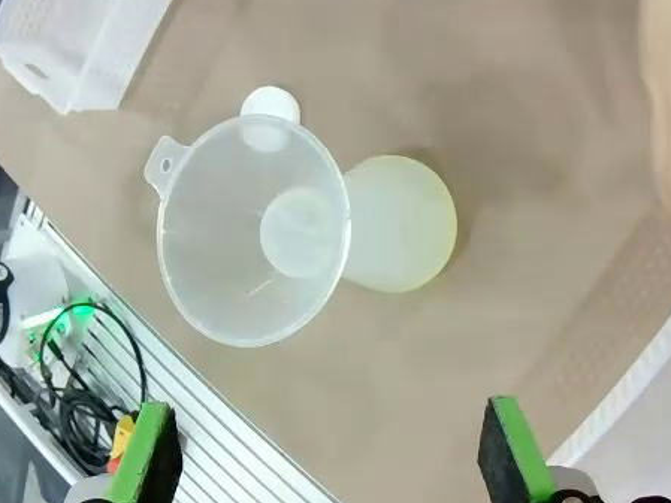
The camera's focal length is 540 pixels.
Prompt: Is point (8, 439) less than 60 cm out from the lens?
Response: No.

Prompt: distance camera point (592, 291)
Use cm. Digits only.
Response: 36.8

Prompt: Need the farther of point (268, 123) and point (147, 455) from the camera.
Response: point (268, 123)

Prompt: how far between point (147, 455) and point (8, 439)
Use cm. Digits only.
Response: 94.8

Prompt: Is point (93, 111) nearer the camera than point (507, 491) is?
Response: No.

